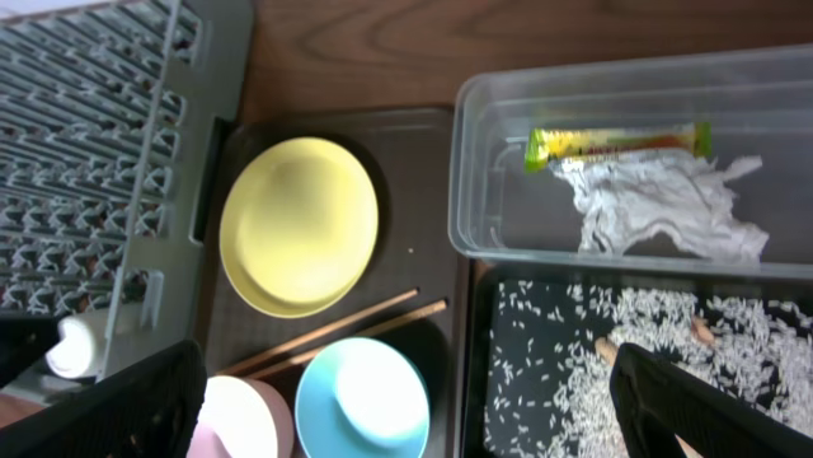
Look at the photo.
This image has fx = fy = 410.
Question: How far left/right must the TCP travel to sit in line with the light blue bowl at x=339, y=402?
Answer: Best guess: 6.1cm left.

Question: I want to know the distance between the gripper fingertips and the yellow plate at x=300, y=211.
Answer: Around 36.6cm, I'd say.

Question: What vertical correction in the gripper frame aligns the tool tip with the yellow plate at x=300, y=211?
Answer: The gripper should go 9.7cm down.

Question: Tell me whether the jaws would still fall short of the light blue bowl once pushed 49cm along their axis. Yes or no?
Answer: no

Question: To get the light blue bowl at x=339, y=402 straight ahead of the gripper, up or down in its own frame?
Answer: You'd move down.

